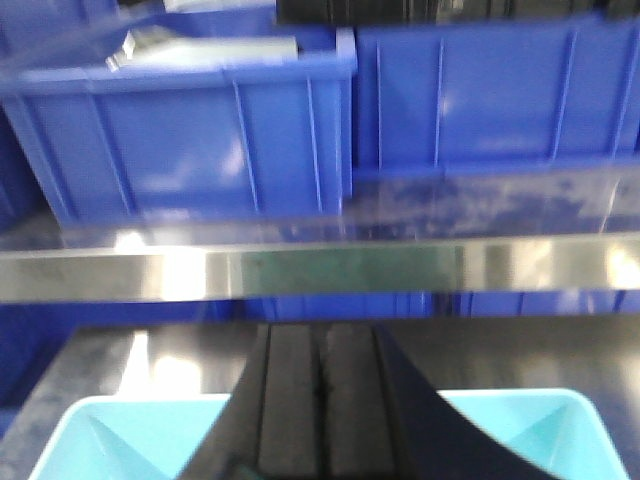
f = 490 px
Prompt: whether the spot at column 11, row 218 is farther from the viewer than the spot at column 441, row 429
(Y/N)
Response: Y

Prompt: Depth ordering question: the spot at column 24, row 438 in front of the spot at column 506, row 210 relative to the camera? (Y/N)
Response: Y

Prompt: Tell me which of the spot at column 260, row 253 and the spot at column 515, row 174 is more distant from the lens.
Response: The spot at column 515, row 174

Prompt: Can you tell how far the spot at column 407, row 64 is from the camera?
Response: Around 21.0 inches

